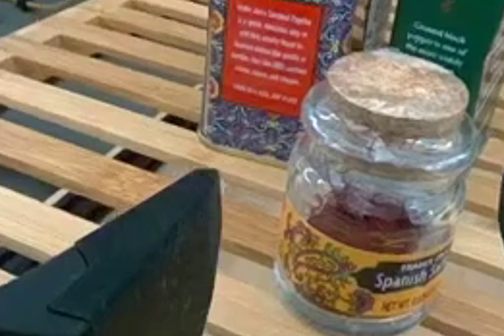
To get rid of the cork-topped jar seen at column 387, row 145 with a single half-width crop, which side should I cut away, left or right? Right.
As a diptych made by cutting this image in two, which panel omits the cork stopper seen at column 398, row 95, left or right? Left.
